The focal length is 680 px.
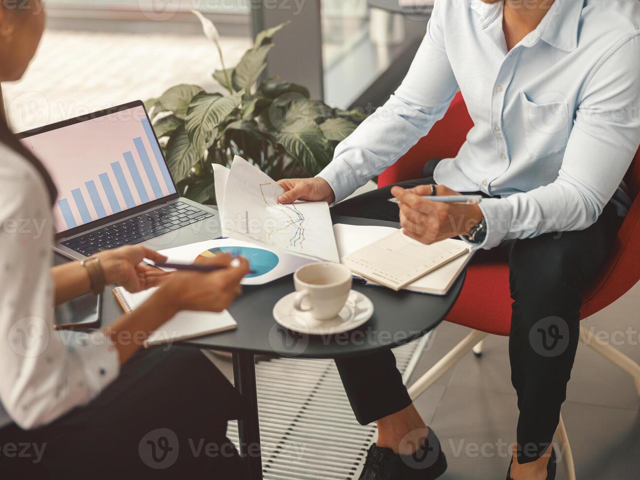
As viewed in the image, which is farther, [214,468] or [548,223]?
[548,223]

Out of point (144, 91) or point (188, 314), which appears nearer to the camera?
point (188, 314)

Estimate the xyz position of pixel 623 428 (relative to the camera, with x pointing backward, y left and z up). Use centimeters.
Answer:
(-191, -86, -53)

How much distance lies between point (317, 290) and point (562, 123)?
852 millimetres

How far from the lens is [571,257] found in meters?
1.46

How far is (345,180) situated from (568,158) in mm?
516

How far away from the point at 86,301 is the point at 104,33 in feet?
5.33

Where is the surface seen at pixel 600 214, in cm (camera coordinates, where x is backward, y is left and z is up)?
(-156, -65, 6)

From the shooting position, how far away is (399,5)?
12.6 feet

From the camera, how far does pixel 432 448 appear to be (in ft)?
5.59

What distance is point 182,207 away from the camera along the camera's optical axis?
160cm

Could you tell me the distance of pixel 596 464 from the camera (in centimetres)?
179

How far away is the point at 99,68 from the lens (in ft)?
8.46

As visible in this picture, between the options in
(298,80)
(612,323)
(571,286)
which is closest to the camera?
(571,286)

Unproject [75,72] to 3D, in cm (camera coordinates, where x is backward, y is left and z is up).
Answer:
(-246, 89, 61)

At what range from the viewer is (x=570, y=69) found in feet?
5.13

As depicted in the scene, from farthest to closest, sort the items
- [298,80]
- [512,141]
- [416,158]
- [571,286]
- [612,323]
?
1. [298,80]
2. [612,323]
3. [416,158]
4. [512,141]
5. [571,286]

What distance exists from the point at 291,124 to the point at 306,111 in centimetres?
7

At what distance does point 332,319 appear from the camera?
111cm

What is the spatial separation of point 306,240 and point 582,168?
0.63 meters

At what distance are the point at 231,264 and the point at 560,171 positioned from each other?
0.81 m

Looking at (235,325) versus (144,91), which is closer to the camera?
(235,325)

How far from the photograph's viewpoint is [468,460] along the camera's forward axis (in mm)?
1828
